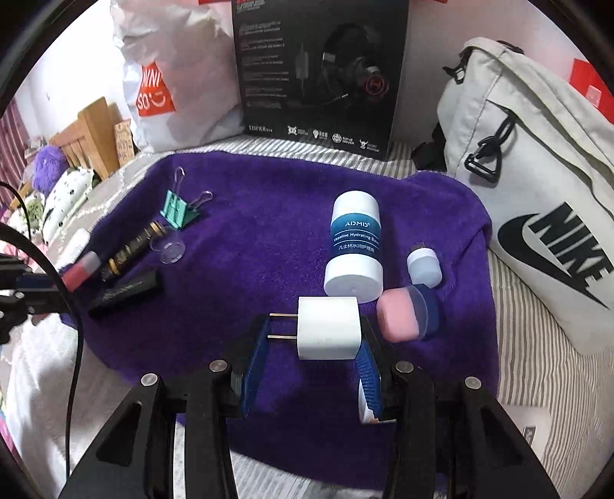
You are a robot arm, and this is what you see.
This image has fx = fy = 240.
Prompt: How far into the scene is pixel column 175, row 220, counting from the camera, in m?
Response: 0.192

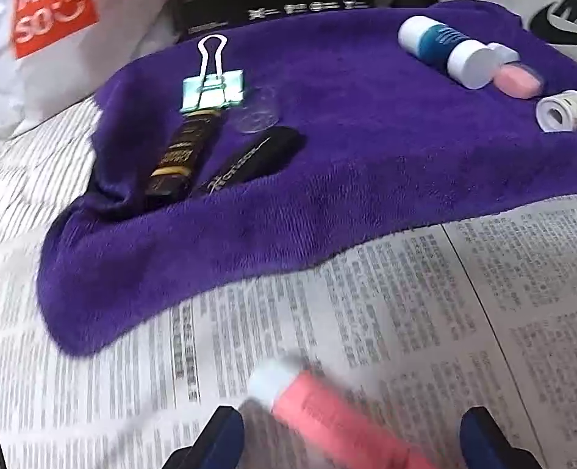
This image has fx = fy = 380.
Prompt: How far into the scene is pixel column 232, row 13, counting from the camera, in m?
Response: 0.353

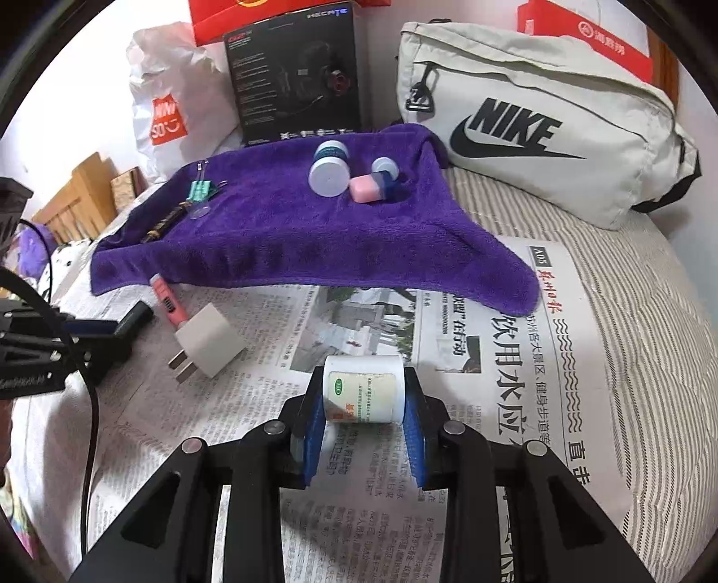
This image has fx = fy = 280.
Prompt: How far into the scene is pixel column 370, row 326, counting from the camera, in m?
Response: 0.150

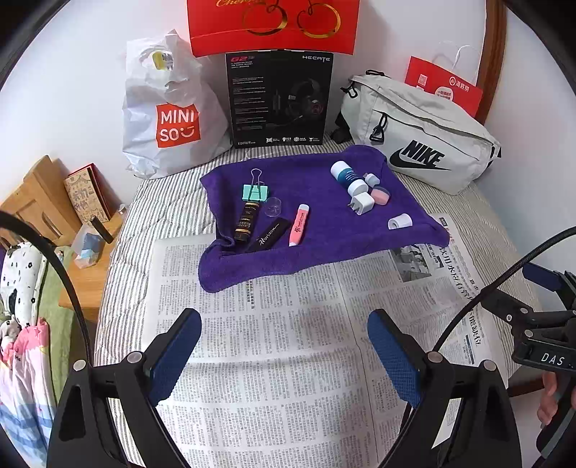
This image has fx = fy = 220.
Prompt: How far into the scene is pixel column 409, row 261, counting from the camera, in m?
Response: 0.308

